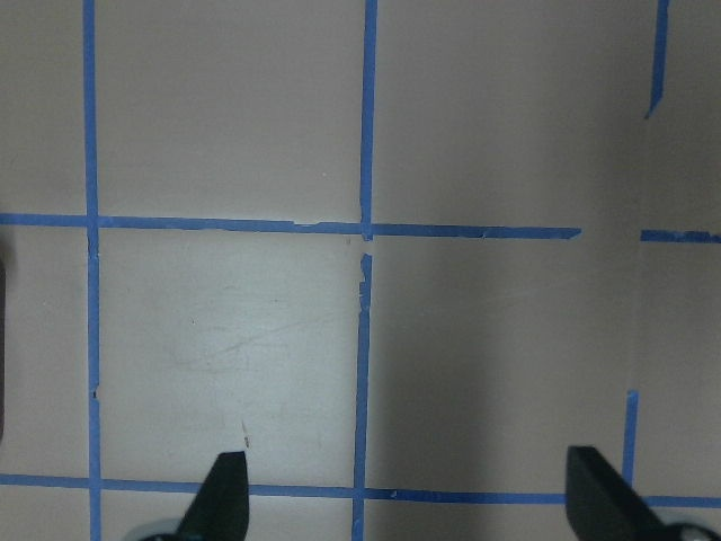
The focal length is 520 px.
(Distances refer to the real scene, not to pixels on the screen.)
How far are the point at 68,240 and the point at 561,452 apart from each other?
477mm

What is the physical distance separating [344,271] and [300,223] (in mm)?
56

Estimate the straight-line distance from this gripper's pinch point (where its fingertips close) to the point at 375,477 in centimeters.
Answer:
33.8

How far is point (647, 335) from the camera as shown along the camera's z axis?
459 millimetres

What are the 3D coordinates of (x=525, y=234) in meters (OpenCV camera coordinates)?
(0.140, -0.033, 0.453)

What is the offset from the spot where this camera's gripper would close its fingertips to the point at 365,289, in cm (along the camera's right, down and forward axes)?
(-1.1, -4.3, 29.9)

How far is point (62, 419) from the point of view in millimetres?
473

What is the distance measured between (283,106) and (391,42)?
0.106 meters

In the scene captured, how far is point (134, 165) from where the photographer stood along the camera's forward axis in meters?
0.453

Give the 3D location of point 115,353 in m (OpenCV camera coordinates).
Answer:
(-0.222, 0.072, 0.467)

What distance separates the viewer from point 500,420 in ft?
1.531

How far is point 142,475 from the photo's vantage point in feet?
1.561

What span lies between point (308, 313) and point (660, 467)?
34.5 centimetres

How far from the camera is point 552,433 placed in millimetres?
467

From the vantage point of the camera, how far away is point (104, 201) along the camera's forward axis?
45.6cm

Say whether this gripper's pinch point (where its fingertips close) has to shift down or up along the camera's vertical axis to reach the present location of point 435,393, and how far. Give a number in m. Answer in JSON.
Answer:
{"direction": "down", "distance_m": 0.051}

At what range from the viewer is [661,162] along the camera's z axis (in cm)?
44.6

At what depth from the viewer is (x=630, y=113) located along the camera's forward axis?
443 millimetres

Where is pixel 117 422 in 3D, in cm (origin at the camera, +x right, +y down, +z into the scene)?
(-22.2, 13.5, 47.2)

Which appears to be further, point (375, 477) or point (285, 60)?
point (375, 477)

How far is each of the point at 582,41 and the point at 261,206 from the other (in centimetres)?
30.6

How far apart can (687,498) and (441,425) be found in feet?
0.768

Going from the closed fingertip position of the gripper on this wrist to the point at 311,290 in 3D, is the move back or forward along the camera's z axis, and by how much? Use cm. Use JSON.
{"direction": "forward", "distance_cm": 29.9}
